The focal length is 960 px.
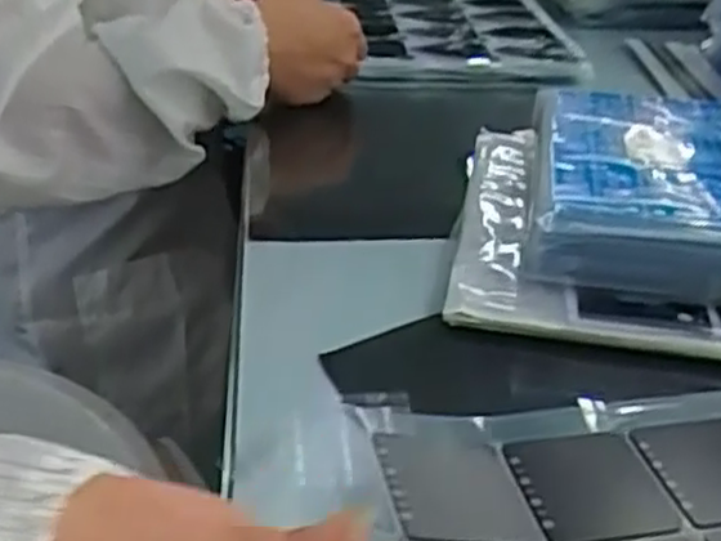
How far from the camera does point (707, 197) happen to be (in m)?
0.458

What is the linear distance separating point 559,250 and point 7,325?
0.634 metres

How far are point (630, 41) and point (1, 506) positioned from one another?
31.33 inches

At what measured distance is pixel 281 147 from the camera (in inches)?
28.19

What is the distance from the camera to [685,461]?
0.363m

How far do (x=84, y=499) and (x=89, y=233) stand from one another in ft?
2.127

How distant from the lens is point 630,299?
452mm

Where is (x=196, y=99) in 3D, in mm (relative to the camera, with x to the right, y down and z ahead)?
(-111, -115, 653)

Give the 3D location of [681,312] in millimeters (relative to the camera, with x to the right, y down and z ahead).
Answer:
(148, 19, 441)

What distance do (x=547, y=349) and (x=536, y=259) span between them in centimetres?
4.2

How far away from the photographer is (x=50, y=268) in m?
0.874

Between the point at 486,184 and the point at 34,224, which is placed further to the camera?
the point at 34,224

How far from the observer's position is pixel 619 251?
44.3 cm

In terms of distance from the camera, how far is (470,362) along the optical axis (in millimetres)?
448

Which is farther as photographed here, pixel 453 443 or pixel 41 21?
pixel 41 21

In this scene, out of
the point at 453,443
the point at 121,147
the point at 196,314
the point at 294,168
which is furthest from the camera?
the point at 196,314

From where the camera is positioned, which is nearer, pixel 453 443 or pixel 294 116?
pixel 453 443

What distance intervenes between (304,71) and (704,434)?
0.440m

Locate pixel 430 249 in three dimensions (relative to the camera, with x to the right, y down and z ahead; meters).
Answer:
(0.039, -0.012, 0.530)

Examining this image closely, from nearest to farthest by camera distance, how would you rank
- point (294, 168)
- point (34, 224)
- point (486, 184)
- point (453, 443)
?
point (453, 443), point (486, 184), point (294, 168), point (34, 224)

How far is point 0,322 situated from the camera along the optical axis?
36.01 inches

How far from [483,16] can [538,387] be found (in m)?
0.581

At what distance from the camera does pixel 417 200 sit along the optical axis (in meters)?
0.817
